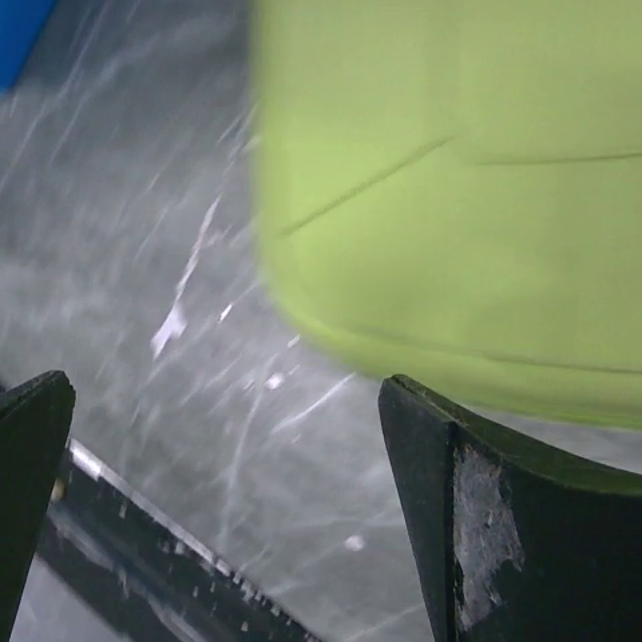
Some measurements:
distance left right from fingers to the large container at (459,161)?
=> Right 10.9 cm
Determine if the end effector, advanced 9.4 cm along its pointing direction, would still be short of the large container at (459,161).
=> Yes
